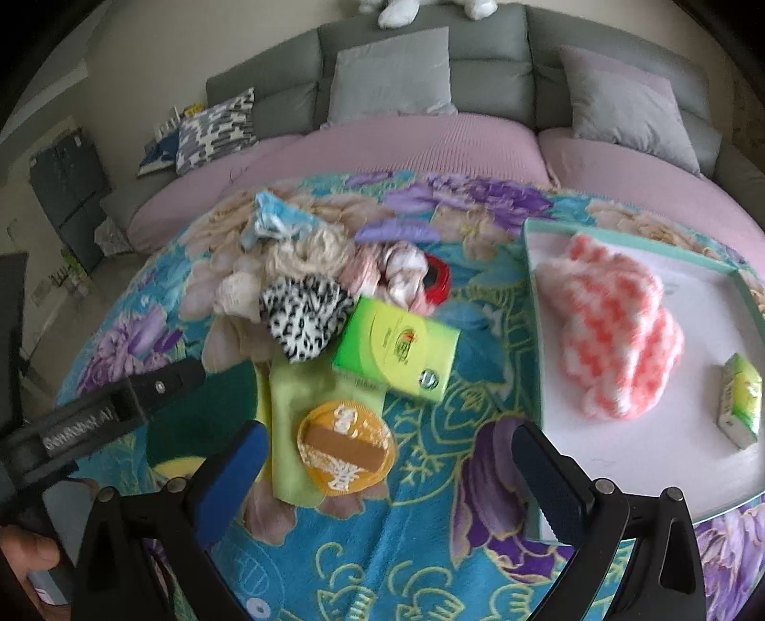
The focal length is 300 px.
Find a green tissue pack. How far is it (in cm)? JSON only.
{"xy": [394, 353], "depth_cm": 15.9}
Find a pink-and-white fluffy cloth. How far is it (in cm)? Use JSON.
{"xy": [617, 325], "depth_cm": 12.7}
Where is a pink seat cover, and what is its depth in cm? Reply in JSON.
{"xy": [407, 148], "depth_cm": 46.0}
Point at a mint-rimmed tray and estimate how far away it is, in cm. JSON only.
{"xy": [531, 286], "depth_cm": 17.5}
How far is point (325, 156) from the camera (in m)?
0.507
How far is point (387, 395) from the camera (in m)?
0.178
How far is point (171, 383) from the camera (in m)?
0.110
